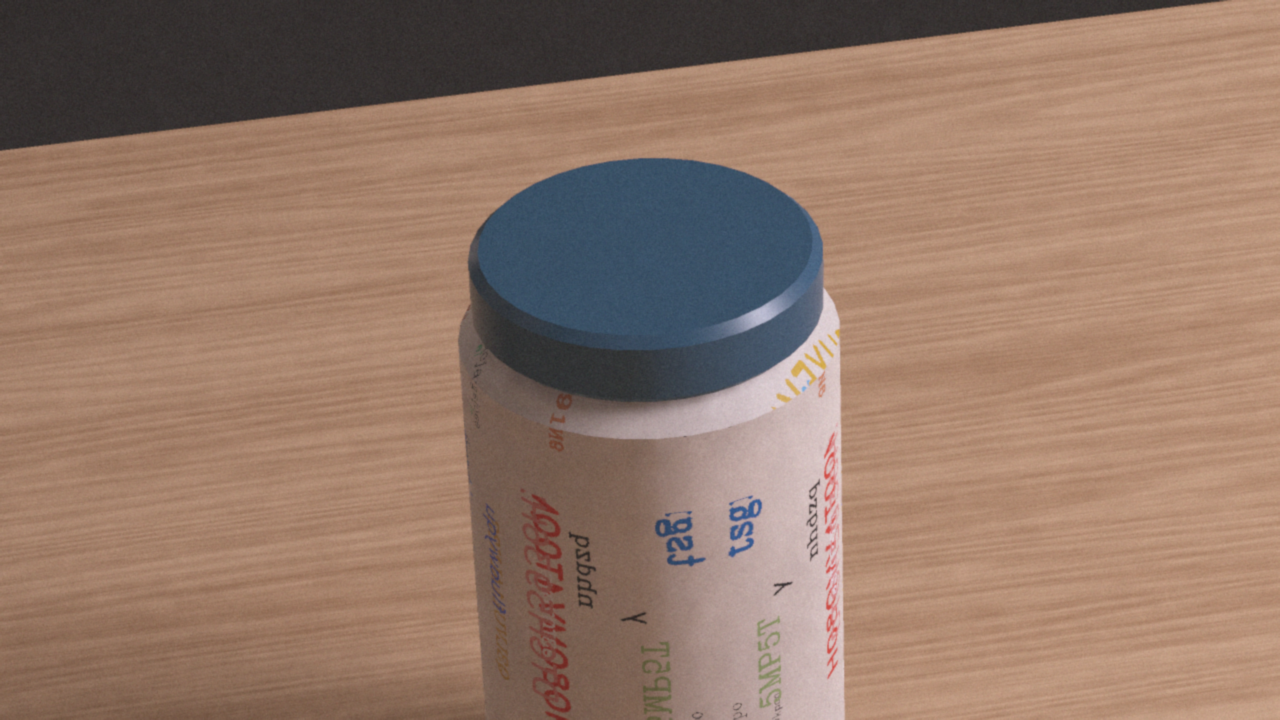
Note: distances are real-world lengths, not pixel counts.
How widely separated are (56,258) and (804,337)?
0.34m

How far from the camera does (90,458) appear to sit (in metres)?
1.00

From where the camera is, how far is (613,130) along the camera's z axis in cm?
111.6

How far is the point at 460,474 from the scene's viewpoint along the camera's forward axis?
984 millimetres

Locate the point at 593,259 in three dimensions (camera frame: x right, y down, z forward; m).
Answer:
(-0.009, -0.019, 0.794)

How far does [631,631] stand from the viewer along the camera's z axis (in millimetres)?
803

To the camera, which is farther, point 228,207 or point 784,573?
point 228,207

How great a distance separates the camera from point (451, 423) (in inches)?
39.46

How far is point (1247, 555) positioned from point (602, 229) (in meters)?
0.22

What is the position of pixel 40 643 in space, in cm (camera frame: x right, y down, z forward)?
(-13.5, 6.4, 93.5)

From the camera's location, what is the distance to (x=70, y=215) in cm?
109.0

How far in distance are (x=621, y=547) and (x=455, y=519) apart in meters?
0.18

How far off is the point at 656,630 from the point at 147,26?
211.0cm

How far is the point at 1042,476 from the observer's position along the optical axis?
0.97 meters

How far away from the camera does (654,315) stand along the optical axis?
77.6cm

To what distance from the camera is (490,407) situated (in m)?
0.79

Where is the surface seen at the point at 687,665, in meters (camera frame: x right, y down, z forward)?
(0.009, 0.059, 0.808)

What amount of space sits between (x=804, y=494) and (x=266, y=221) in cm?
31.6

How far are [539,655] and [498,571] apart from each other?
1.8 centimetres
